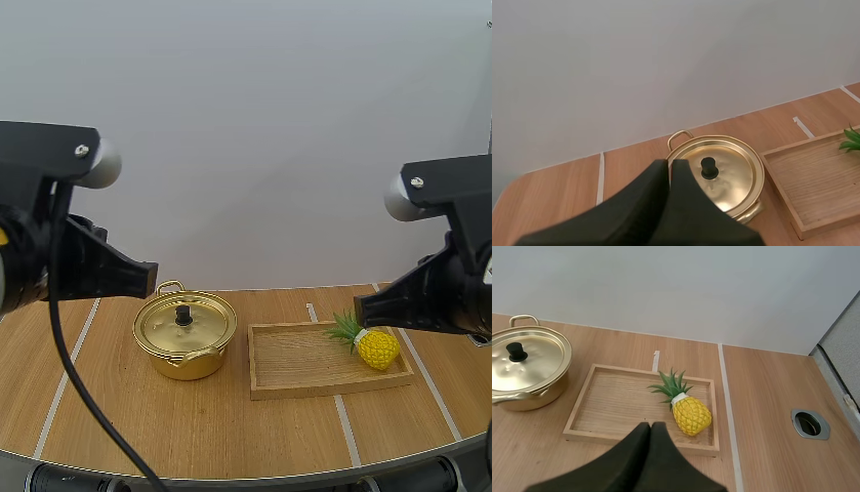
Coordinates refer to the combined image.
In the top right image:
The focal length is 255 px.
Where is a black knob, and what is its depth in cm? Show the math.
Location: (709, 167)
Edge pixels: (710, 157), (710, 179)
Size in the image = 179 - 157 = 22 px
Physical size ≈ 3.4 cm
Depth = focal length * physical size / size in the image = 255 * 3.4 / 22 = 39.4 cm
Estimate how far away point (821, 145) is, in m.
0.50
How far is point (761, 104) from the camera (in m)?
0.62
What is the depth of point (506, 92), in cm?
45.6
